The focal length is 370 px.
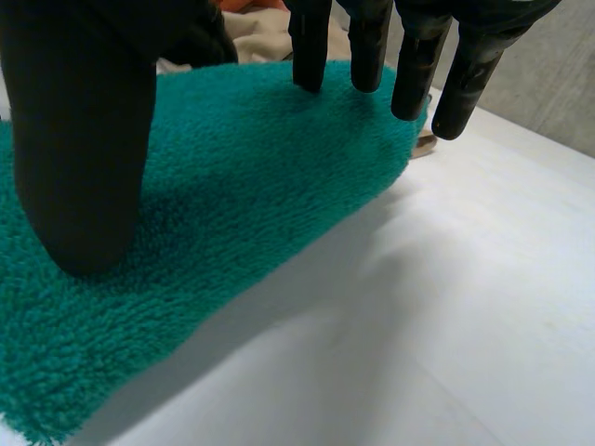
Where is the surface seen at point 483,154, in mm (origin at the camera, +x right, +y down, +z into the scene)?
(211, -73, 404)

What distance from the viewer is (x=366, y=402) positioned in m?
0.14

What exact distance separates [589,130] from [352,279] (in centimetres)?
53.8

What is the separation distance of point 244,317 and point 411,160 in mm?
244

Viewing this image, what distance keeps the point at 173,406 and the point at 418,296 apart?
0.423 ft

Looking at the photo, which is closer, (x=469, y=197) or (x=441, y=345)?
(x=441, y=345)

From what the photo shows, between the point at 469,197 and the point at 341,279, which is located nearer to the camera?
the point at 341,279

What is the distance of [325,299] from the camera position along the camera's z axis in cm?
17.6

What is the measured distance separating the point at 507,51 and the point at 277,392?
25.45 inches

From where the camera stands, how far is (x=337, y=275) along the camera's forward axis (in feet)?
0.63

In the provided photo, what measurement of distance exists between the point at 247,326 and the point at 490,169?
1.054ft

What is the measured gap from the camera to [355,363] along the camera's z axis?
15.1 cm

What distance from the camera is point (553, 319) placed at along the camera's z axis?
0.20m

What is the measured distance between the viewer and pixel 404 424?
0.13 m

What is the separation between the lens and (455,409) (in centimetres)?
14.4

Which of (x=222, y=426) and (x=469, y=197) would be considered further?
(x=469, y=197)

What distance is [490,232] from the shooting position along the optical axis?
0.26m

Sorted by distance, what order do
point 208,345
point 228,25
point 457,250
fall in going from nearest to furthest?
point 208,345
point 457,250
point 228,25

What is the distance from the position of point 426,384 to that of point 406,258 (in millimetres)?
81

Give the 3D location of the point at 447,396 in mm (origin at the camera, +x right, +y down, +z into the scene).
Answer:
(62, 72, 148)

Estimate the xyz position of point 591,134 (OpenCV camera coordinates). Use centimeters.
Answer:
(42.7, -12.3, 52.0)

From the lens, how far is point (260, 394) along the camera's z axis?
5.16 inches

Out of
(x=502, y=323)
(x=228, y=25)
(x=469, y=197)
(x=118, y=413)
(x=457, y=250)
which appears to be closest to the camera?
(x=118, y=413)
